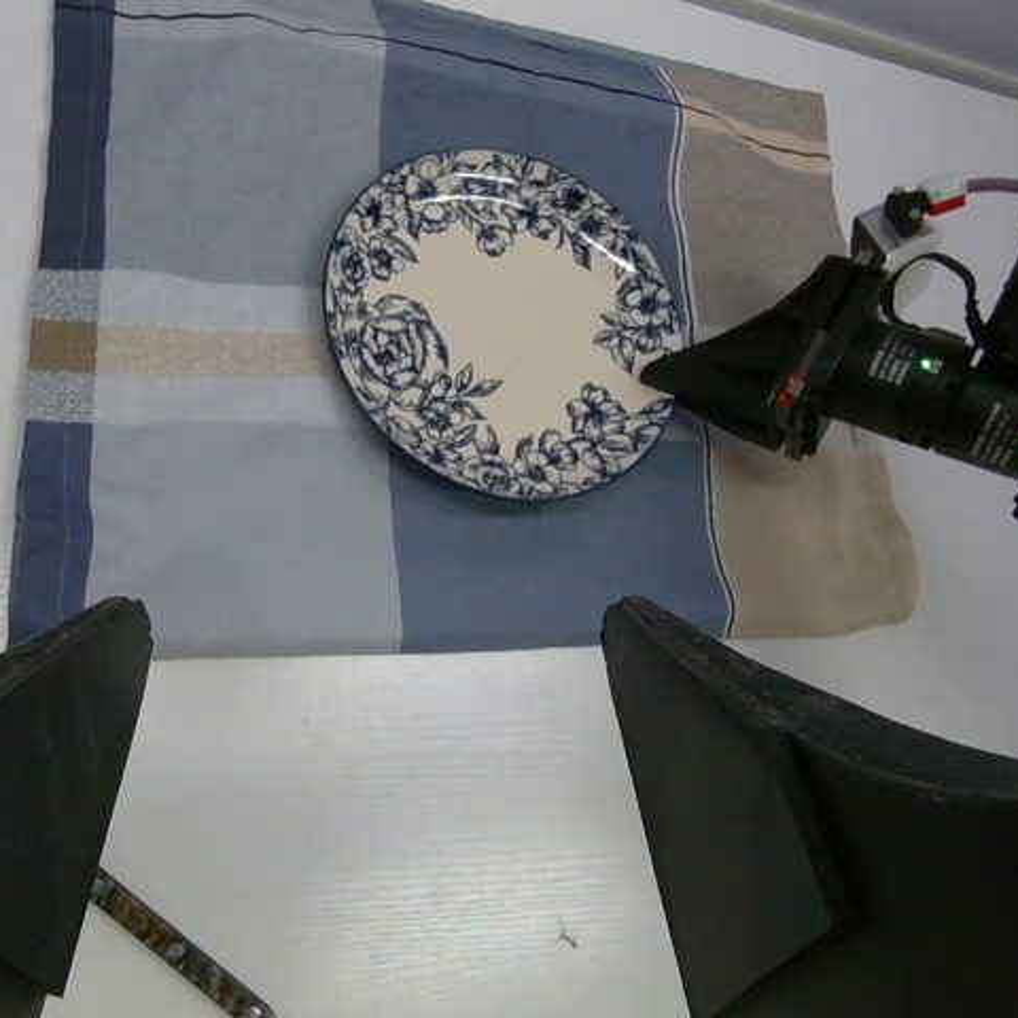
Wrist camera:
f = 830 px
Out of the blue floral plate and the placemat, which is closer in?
placemat
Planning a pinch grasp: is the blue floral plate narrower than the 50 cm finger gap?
yes
